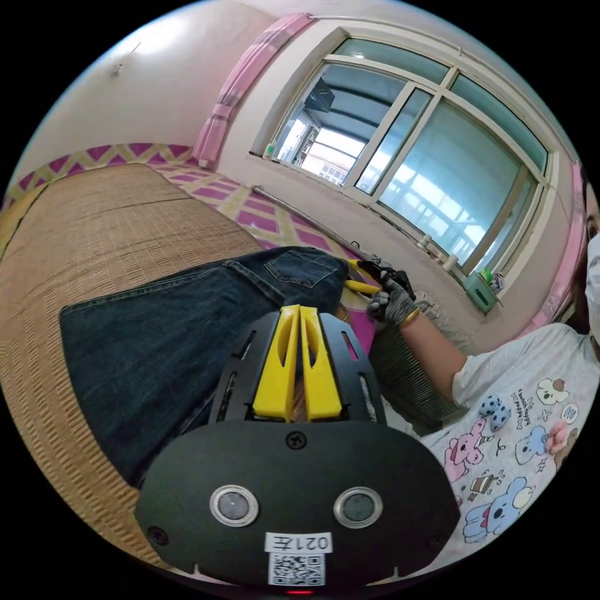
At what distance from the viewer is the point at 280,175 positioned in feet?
4.20

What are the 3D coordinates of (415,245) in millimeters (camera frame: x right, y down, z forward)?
(800, -430, 1064)

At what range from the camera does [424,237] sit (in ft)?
3.35

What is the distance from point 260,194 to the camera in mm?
1320

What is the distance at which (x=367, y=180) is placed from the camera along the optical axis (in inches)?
45.14

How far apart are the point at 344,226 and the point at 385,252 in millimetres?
356

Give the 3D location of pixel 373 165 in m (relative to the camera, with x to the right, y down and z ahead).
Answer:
(0.561, -1.111, 1.074)

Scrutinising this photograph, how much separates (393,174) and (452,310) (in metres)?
1.15

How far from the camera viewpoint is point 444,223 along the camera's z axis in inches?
40.64

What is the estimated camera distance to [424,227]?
112.0 cm

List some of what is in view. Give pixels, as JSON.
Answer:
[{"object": "back pocket", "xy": [300, 265]}, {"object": "dark blue jeans", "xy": [175, 337]}, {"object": "woven straw mat", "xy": [94, 250]}]

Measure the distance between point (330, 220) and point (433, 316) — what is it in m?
1.06

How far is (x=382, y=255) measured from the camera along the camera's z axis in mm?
1185

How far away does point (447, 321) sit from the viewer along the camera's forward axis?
1089 mm

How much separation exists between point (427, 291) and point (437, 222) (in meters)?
0.57
